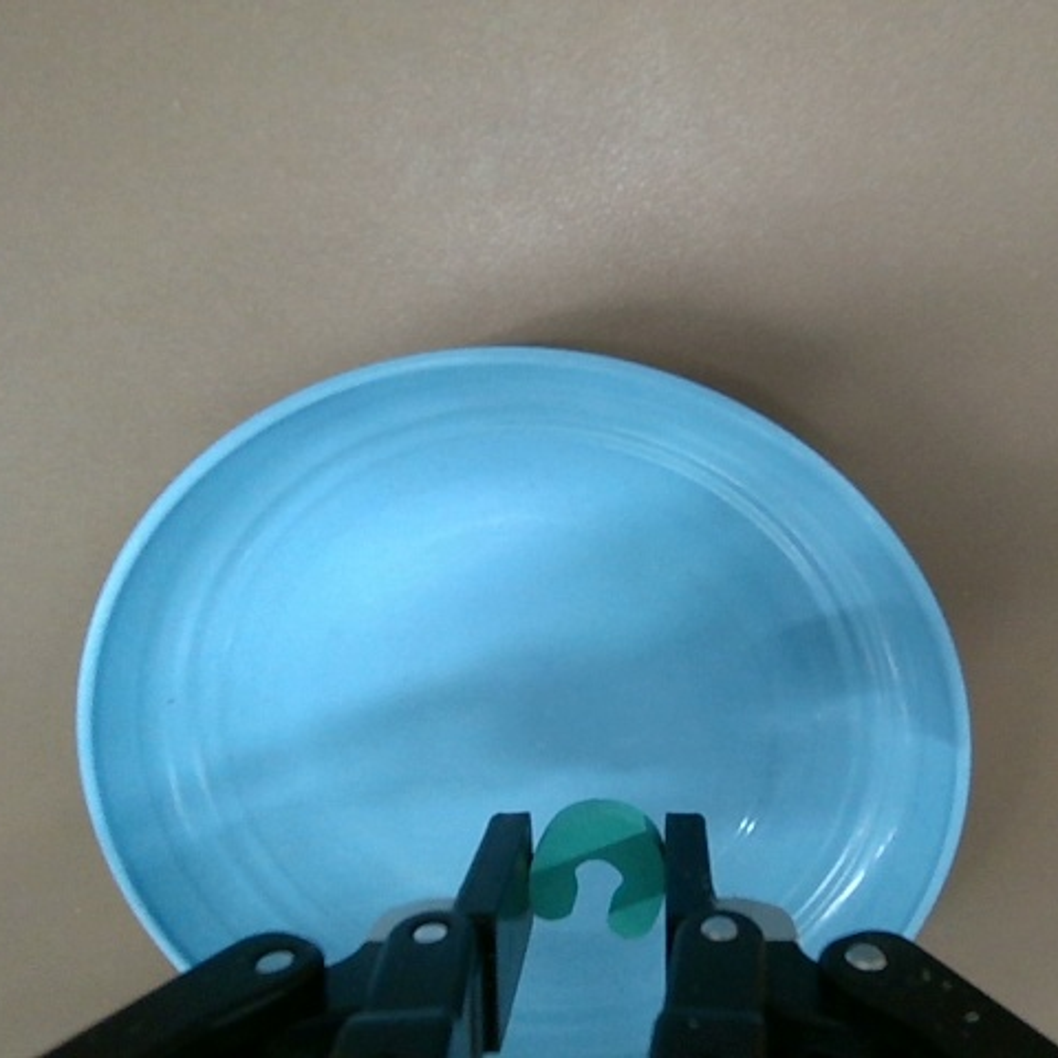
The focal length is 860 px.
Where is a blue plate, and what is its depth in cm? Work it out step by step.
Pixel: (468, 585)
Edge pixels: (84, 664), (950, 640)
Size in pixels = sqrt((950 - 84)**2 + (664 - 640)**2) = 866 px
True size ~ 18.3 cm
Distance = focal length * true size / size in pixels = 860 * 18.3 / 866 = 18.2 cm
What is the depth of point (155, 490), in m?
0.195
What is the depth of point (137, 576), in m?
0.177
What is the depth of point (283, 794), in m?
0.211
